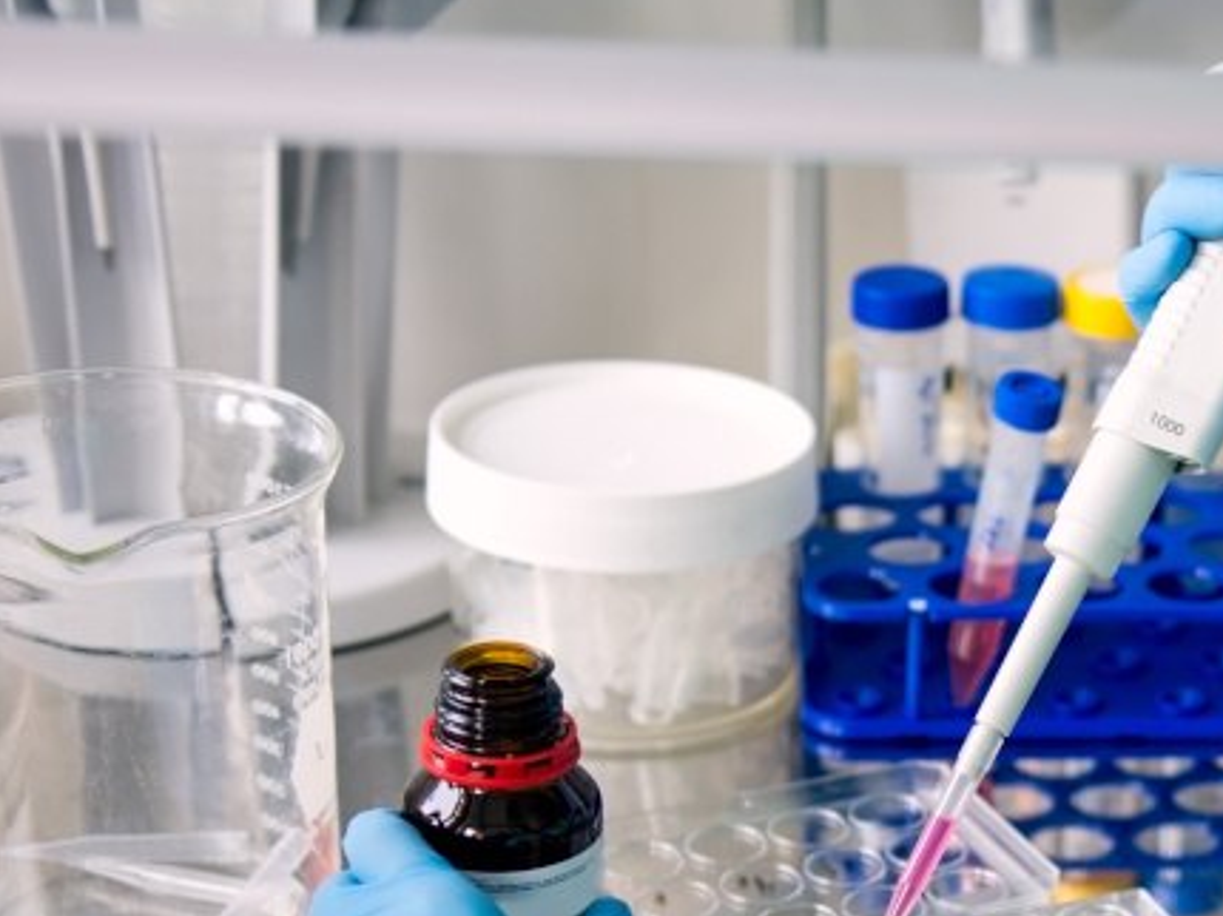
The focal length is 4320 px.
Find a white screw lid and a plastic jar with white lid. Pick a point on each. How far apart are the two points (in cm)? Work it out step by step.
White screw lid: at (621, 467), depth ≈ 134.9 cm
Plastic jar with white lid: at (632, 539), depth ≈ 131.1 cm
Difference across the image ≈ 2.6 cm
Depth difference = 134.9 - 131.1 = 3.8 cm
Straight-line distance = √(difference across the image² + depth difference²) = √(2.6² + 3.8²) = 4.6 cm
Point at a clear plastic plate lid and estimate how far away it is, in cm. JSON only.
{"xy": [812, 871], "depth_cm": 128.2}
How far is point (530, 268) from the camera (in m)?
1.55
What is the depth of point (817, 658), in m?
1.38
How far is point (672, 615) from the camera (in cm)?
134.6
